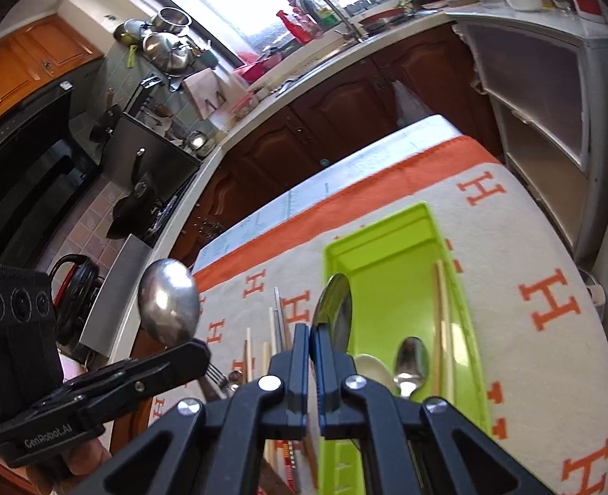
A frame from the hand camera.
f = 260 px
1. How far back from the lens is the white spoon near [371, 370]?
about 183 millimetres
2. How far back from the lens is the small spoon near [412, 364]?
about 175 millimetres
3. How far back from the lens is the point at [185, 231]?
about 769 millimetres
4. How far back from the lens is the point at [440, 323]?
about 190 millimetres
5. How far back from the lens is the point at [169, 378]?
about 95 millimetres
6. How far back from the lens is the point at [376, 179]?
about 368 millimetres
